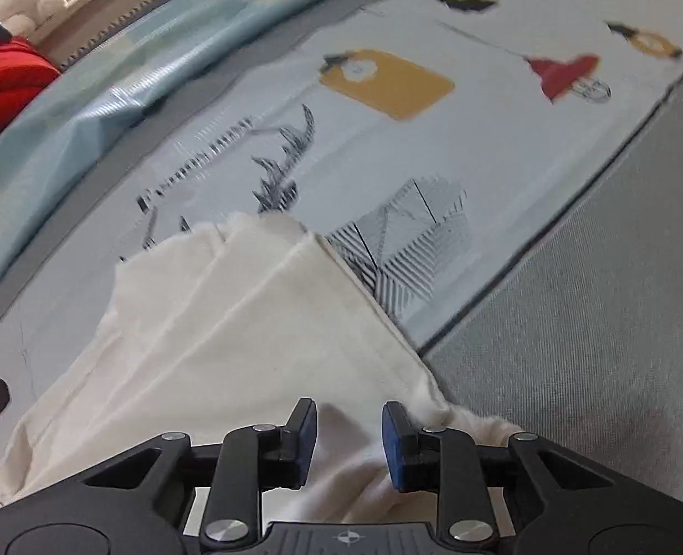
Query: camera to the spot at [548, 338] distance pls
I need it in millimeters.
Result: 170
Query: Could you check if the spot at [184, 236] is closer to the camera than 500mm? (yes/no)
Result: Yes
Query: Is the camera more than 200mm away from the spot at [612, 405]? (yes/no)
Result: No
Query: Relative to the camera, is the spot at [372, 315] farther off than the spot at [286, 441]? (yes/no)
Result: Yes
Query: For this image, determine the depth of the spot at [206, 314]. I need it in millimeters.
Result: 197
